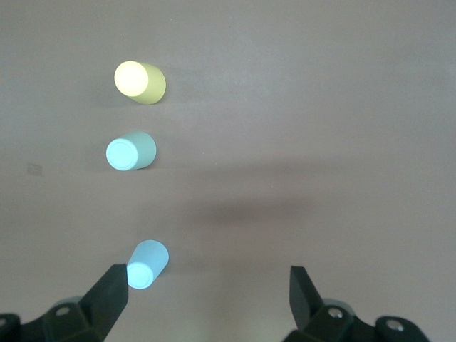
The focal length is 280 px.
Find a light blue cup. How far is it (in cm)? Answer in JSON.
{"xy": [132, 151], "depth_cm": 47.1}
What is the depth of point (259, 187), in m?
0.57
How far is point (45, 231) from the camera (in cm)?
59.5
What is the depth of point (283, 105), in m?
0.54
